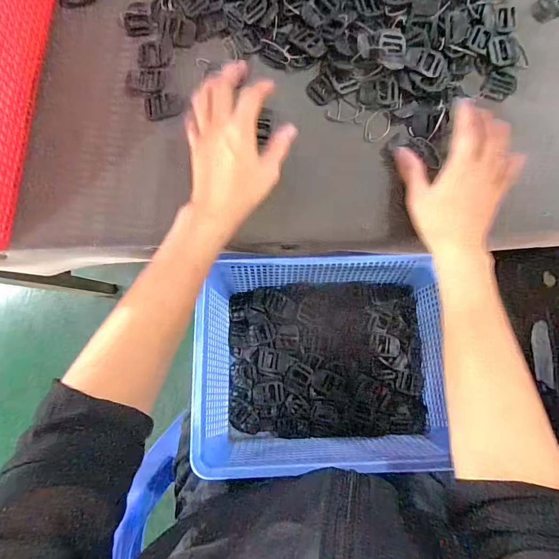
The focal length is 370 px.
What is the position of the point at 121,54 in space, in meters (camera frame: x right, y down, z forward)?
(-0.172, -0.244, 0.397)

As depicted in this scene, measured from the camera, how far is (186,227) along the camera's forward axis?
0.312 meters

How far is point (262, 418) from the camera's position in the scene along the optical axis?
46.5 centimetres

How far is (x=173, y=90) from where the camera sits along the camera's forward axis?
0.391 m

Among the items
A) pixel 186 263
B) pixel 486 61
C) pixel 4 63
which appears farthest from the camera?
pixel 486 61

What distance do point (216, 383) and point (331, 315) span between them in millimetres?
174

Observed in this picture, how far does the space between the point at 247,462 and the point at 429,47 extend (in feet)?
1.544

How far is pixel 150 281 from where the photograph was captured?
0.982 ft

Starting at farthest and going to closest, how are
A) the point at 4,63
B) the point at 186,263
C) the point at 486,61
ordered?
the point at 486,61
the point at 4,63
the point at 186,263

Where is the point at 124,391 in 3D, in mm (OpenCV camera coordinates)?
(-124, 89, 293)

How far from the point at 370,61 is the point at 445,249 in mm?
212

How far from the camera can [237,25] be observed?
15.66 inches

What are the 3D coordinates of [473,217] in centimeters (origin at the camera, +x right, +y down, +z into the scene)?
(17.3, -5.6, 32.7)

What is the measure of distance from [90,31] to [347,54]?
11.09 inches

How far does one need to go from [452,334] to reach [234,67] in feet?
1.024

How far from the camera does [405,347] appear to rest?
0.466 metres

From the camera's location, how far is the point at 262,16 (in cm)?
38.6

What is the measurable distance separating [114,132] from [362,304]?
0.354m

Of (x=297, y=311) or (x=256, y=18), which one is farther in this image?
(x=297, y=311)

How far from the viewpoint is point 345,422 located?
0.453 m

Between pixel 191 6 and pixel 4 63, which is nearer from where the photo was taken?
pixel 4 63

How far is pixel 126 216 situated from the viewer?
0.383m

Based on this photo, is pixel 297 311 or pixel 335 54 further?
pixel 297 311
